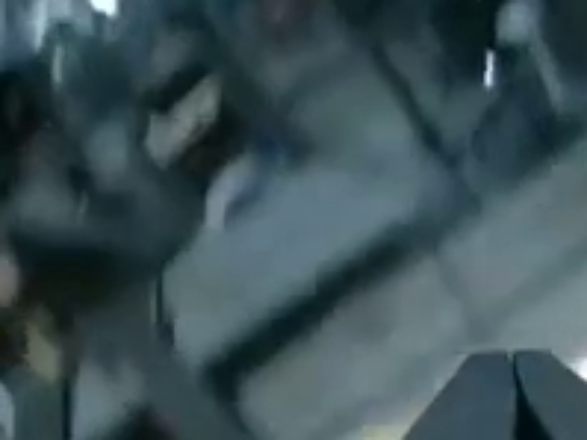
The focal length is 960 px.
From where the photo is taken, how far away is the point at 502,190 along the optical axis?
13.357 feet

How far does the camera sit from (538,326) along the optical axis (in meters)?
2.828

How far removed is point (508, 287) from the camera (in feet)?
10.422

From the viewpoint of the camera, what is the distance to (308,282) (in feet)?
3.425

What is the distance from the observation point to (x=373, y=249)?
1056mm

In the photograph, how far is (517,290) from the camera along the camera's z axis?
10.238ft

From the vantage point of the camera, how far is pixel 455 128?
3.947m

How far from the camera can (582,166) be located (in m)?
3.737
